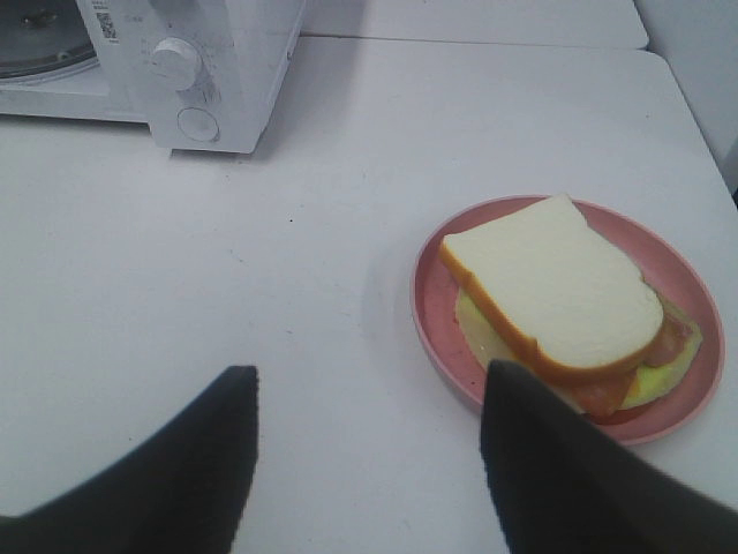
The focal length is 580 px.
Who's farther from the camera here, the spot at pixel <723, 298> or the spot at pixel <468, 498>?
=> The spot at pixel <723, 298>.
How far does the spot at pixel <637, 268> lie from the point of view of this shot? [cm]
=> 37.4 centimetres.
Figure out whether the spot at pixel <243, 43> or the spot at pixel <227, 464> is nearer the camera.
=> The spot at pixel <227, 464>.
camera to the spot at pixel <290, 308> distance pls
[cm]
=> 43.1 centimetres.
From where this photo was taken, how far away is the spot at pixel <0, 284>? [cm]
=> 44.7 centimetres.
